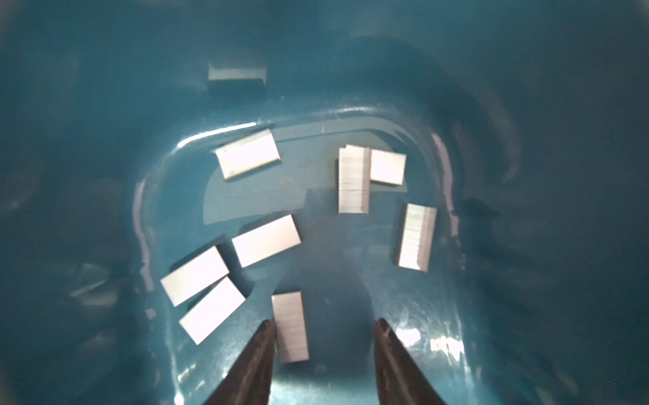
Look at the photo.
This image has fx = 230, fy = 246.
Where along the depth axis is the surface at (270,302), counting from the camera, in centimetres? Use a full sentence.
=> The distance between the lens and the surface at (270,302) is 10.0 centimetres.
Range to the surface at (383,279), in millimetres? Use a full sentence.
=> From the viewpoint of this photo, the surface at (383,279) is 101 millimetres away.
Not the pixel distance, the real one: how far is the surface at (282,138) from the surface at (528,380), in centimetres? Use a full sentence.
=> The surface at (528,380) lies at a distance from the surface at (282,138) of about 12.7 centimetres.
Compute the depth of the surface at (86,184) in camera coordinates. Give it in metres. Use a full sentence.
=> From where the picture was taken, the surface at (86,184) is about 0.078 metres away.
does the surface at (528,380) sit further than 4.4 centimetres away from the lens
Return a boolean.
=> true
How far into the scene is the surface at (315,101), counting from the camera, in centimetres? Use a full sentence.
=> The camera is separated from the surface at (315,101) by 9.5 centimetres.
